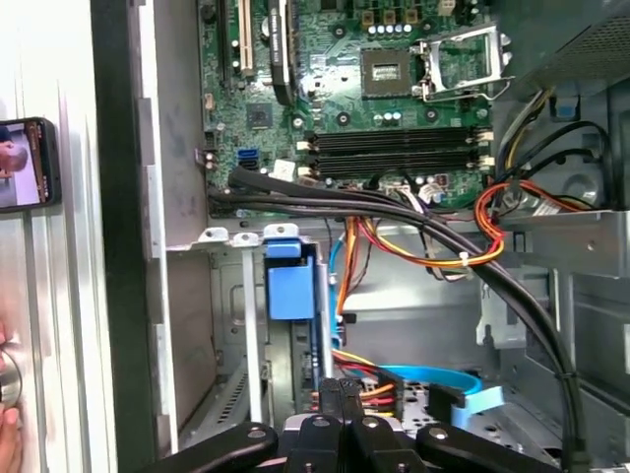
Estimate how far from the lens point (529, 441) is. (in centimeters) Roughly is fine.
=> approximately 23 cm
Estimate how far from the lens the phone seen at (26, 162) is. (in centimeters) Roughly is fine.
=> approximately 34 cm
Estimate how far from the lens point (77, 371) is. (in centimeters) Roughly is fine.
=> approximately 36 cm
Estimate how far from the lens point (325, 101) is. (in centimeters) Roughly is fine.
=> approximately 33 cm
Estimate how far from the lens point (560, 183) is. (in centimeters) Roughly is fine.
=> approximately 34 cm
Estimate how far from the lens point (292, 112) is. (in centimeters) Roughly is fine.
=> approximately 33 cm
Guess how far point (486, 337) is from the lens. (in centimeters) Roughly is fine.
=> approximately 29 cm
